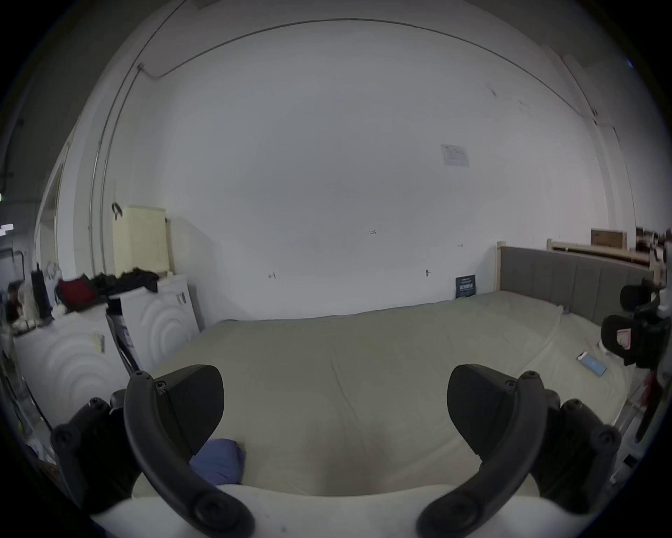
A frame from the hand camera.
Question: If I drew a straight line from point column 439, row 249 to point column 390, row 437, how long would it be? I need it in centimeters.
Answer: 113.0 cm.

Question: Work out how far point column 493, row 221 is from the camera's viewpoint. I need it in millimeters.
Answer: 1136 mm.

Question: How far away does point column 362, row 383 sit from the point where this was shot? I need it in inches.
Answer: 21.3 in.

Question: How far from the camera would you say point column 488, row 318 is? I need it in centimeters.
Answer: 76.4 cm.

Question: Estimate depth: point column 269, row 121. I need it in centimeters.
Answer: 106.5 cm.

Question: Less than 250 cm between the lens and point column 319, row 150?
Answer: Yes.

